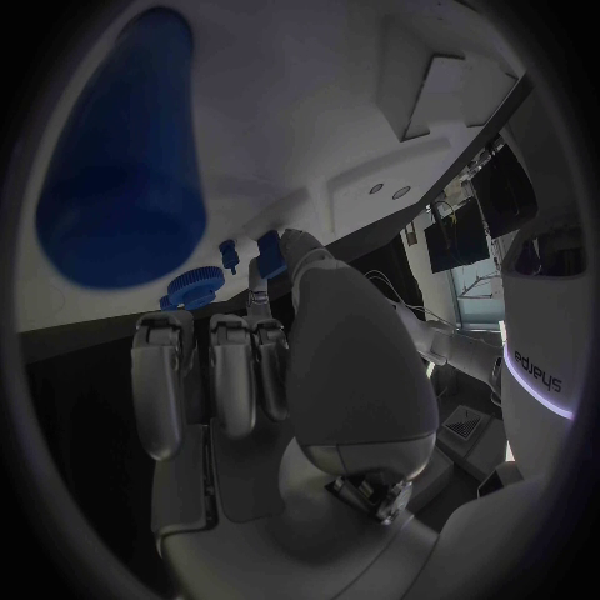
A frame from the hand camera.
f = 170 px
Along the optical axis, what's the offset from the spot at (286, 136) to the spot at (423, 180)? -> 7.3 cm
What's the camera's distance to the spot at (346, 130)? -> 6.6 cm
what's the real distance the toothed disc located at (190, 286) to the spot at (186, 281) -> 0.6 cm
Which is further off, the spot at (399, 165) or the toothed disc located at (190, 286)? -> the toothed disc located at (190, 286)
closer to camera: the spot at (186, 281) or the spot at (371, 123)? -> the spot at (371, 123)
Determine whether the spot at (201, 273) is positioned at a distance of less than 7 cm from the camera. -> no
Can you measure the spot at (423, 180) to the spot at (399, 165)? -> 7.6 cm
